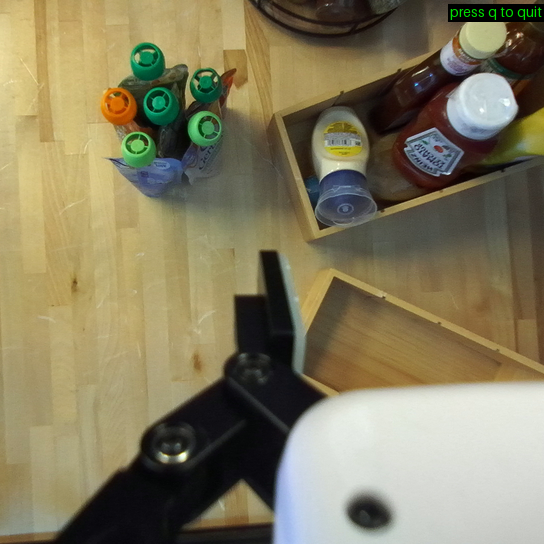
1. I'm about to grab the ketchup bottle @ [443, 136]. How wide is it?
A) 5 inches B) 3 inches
B)
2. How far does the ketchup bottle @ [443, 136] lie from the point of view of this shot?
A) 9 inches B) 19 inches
B)
